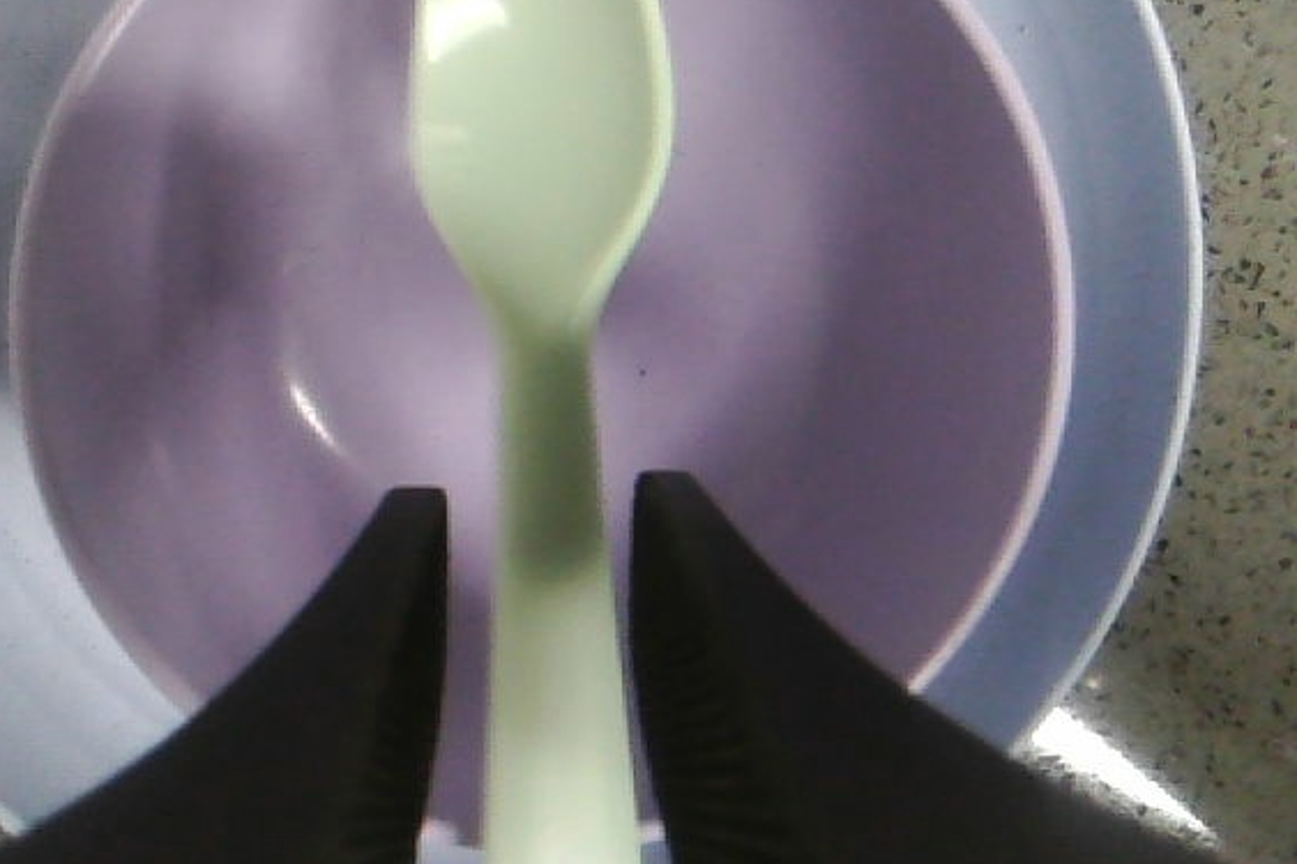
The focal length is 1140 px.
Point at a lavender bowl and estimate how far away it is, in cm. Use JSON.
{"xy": [249, 342], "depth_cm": 18.8}
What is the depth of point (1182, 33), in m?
0.21
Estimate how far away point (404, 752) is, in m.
0.09
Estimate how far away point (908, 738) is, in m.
0.07
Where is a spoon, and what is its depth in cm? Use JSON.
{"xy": [542, 77], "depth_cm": 15.0}
